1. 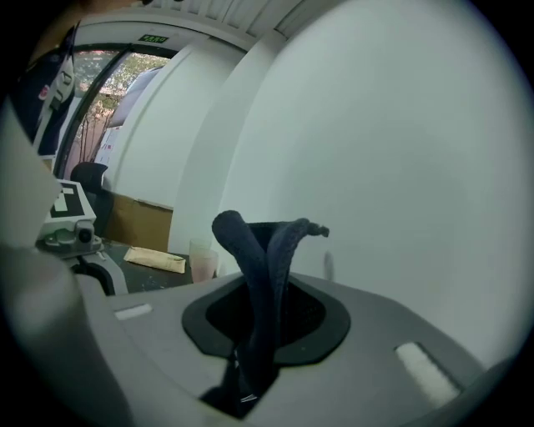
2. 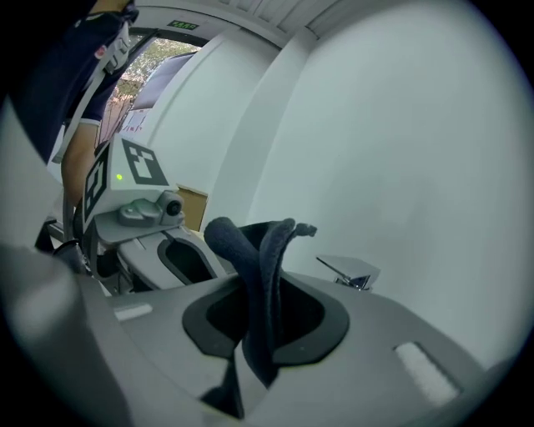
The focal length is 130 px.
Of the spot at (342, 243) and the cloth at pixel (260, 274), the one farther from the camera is the spot at (342, 243).
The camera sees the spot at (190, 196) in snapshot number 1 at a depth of 50.0 cm.
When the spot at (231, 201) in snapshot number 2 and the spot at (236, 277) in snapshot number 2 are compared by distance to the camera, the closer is the spot at (236, 277) in snapshot number 2.
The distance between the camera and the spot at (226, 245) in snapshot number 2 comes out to 8.2 cm.
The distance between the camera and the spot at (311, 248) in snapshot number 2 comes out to 26.9 cm.
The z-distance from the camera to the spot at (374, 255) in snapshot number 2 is 15.9 cm.
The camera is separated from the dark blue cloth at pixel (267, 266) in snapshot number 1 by 8.0 cm.
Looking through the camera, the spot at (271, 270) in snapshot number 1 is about 7.7 cm away.
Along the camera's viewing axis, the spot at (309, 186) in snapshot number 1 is 16.2 cm out.
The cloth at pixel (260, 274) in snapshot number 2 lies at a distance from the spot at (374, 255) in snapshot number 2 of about 19.3 cm.
